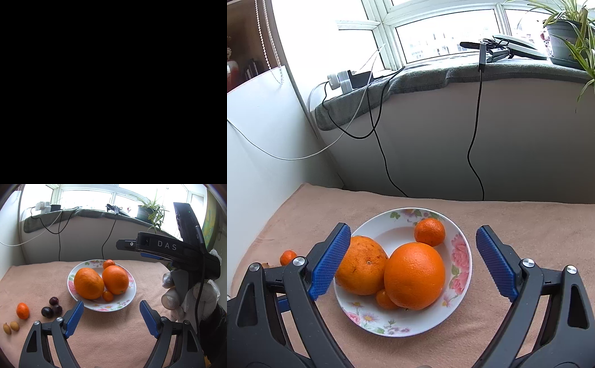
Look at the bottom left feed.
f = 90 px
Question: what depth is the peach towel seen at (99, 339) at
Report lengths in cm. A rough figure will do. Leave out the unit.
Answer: 14

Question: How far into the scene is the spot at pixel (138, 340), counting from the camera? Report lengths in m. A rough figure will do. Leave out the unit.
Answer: 0.15

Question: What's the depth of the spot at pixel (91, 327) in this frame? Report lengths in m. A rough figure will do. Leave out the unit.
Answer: 0.16

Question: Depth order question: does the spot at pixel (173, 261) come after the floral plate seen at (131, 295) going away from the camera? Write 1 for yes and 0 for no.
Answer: 0

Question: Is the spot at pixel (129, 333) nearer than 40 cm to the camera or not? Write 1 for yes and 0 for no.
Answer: 1

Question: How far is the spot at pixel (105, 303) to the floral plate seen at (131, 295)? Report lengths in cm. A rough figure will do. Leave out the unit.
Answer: 6

